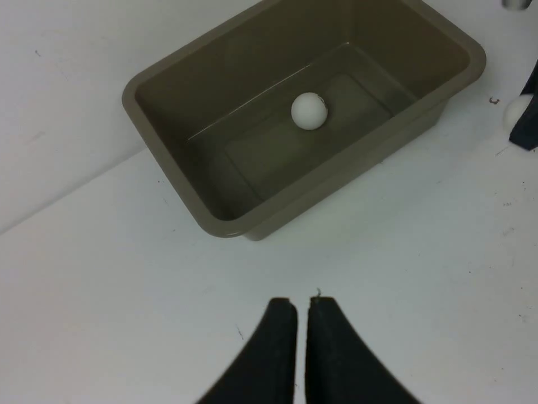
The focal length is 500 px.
From the image, the width of the white table tennis ball at (x=308, y=105) is estimated at 3.8 centimetres.
